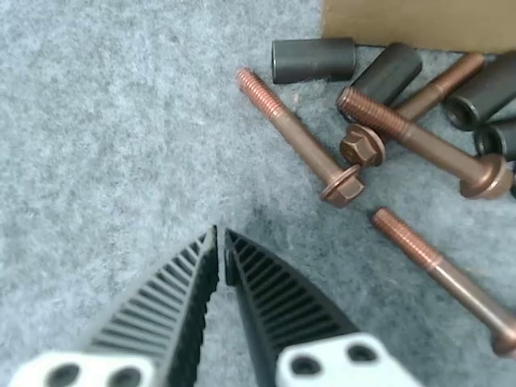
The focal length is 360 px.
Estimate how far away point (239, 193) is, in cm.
15.8
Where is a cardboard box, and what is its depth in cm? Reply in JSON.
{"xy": [436, 24], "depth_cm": 14.4}
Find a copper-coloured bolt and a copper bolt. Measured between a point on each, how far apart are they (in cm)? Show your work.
Copper-coloured bolt: pixel (486, 177), depth: about 13.9 cm
Copper bolt: pixel (363, 148), depth: about 14.0 cm
Offset across the image: about 4.8 cm
Depth offset = 14.0 - 13.9 = 0.1 cm
Distance = sqrt(offset across the image^2 + depth offset^2) = sqrt(4.8^2 + 0.1^2) = 4.8 cm
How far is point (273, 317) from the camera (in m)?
0.09
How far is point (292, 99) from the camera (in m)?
0.16
